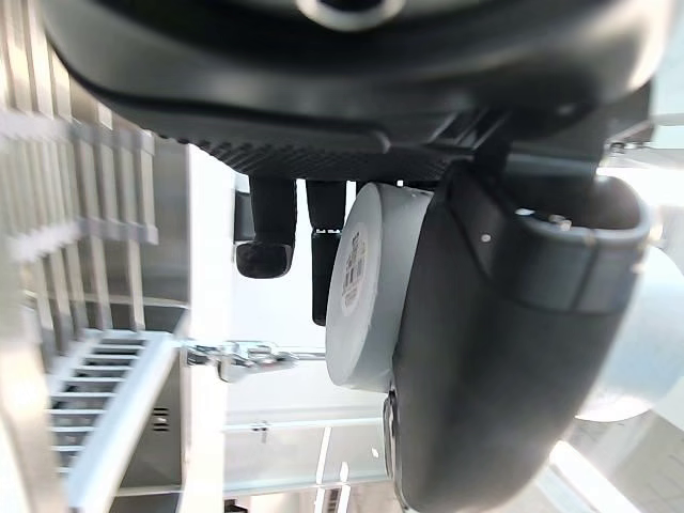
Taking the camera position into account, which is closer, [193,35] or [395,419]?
[193,35]

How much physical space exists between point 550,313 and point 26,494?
8.86 inches

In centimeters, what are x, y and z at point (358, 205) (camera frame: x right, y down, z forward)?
(0.0, -2.1, 10.1)

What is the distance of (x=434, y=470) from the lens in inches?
2.54

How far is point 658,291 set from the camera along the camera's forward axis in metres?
0.086

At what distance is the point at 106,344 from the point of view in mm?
310

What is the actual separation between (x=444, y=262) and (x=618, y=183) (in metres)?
0.030

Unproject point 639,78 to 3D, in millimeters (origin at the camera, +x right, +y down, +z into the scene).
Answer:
(39, -26, 43)

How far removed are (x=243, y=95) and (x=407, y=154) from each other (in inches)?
1.54

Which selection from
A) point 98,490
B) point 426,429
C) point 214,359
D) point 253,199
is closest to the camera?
point 426,429

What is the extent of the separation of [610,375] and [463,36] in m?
0.101

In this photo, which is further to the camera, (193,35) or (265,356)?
(265,356)

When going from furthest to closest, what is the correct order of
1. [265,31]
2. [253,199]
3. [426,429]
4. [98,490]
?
1. [98,490]
2. [253,199]
3. [426,429]
4. [265,31]

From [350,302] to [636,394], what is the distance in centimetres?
9.2

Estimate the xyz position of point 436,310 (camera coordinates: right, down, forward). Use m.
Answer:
(0.015, 0.007, 0.061)

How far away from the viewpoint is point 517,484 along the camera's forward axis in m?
0.063

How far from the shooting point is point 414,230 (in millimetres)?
80

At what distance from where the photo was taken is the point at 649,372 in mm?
95

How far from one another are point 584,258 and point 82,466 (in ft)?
0.981

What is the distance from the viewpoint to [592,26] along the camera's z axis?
0.037 meters

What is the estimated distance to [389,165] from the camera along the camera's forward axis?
84mm

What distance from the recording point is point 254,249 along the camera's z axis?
0.468ft

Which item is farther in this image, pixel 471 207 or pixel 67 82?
pixel 67 82
